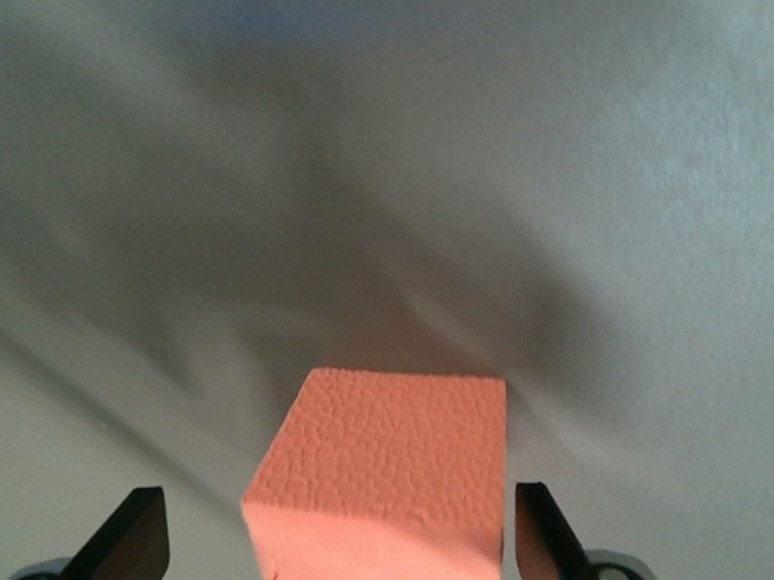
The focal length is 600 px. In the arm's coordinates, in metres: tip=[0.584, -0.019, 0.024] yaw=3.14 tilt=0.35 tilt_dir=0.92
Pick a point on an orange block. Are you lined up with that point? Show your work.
Orange block: at (372, 507)
Where the gripper would land: (342, 503)
Offset right in the image ~ 0.014 m
Offset up in the image ~ 0.022 m
Image right, in the arm's axes = (cos(yaw), sin(yaw)) = (cos(3.14), sin(3.14)) = (-1.000, 0.002)
Image up, in the arm's axes = (-sin(yaw), cos(yaw)) = (-0.002, -1.000)
Move = offset right * image right + offset up * image up = 0.014 * (-1.000, 0.002) + 0.022 * (-0.002, -1.000) = (-0.014, -0.022) m
Goal = tip + move = (0.584, -0.019) + (-0.014, -0.022) = (0.570, -0.041) m
Distance to move = sqrt((-0.014)**2 + (-0.022)**2) = 0.026 m
Lined up (within 0.02 m)? 0.026 >= 0.02, so no
